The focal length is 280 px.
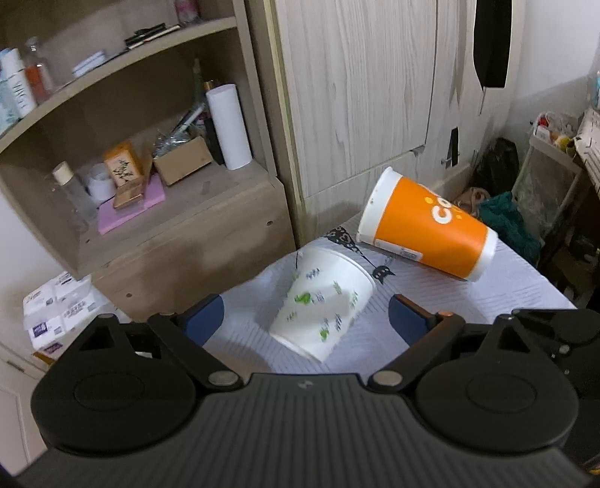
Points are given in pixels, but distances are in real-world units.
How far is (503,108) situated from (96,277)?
148.0 cm

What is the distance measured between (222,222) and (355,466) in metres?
0.52

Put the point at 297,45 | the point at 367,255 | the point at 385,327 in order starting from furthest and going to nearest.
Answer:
the point at 297,45 → the point at 367,255 → the point at 385,327

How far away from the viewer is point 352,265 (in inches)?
8.65

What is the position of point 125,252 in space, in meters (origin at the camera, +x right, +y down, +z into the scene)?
(-0.338, 0.039, 0.454)

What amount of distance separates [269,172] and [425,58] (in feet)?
1.40

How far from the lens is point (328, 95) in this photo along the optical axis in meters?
0.43

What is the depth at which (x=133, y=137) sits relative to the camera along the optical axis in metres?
0.58

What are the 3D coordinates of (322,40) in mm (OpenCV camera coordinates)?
(29, -297, 359)

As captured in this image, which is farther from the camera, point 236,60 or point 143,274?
point 143,274

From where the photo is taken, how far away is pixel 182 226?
484 mm

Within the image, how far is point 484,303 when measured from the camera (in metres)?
0.24

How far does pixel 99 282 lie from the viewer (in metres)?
0.44

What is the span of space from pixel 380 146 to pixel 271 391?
23.55 inches

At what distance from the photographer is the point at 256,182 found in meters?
0.54

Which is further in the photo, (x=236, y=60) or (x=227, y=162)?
(x=227, y=162)

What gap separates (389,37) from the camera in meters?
0.41

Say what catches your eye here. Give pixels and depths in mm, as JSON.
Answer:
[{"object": "striped tablecloth", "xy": [431, 300], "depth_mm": 254}, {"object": "wardrobe door", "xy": [356, 94], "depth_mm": 460}, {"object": "tall orange cup", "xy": [428, 225], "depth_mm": 241}]
